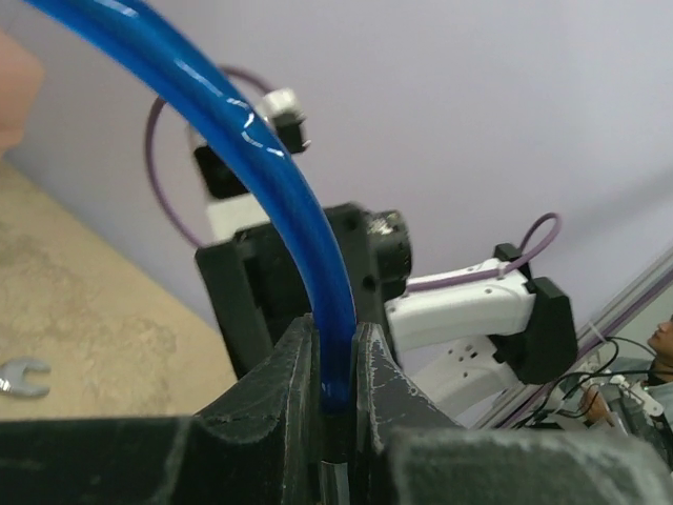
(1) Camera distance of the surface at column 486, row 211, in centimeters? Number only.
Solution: 71.0
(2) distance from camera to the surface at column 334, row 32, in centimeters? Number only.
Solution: 68.1
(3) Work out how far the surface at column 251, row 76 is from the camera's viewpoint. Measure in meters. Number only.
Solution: 0.713
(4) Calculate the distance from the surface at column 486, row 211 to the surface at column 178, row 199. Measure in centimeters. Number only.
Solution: 51.0
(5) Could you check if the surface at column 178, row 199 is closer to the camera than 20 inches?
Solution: no
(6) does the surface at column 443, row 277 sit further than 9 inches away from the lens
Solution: yes
